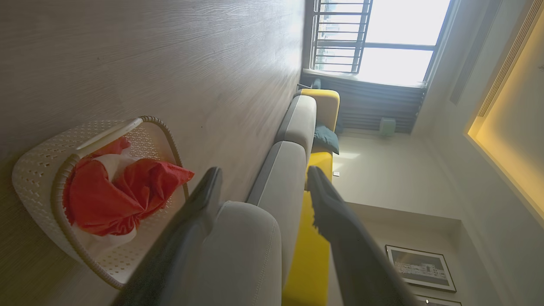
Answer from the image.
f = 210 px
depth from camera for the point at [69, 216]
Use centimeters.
34.1 cm
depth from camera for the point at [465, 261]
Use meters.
2.223 m
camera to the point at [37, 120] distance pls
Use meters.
0.328 m
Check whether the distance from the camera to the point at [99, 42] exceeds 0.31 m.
Yes
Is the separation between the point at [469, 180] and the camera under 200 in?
Yes
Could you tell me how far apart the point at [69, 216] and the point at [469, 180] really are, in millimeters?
3733 mm
